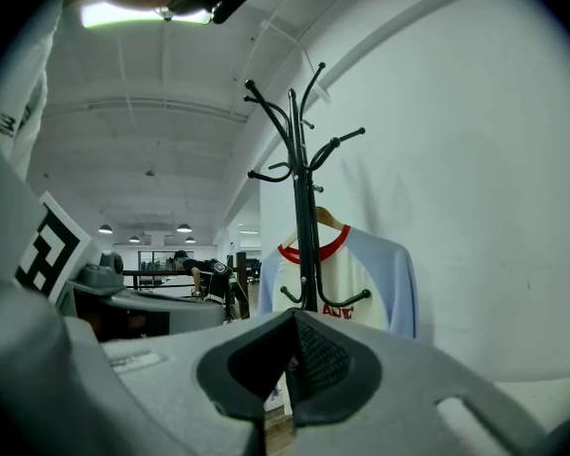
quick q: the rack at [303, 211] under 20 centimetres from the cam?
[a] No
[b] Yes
a
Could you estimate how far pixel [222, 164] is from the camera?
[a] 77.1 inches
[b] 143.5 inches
b
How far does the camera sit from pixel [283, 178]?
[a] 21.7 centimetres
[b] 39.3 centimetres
b
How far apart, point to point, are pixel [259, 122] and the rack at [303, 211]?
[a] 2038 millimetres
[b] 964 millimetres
a
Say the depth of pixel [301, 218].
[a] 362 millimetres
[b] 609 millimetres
a
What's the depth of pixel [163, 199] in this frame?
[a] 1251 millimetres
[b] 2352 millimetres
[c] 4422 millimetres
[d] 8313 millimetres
c
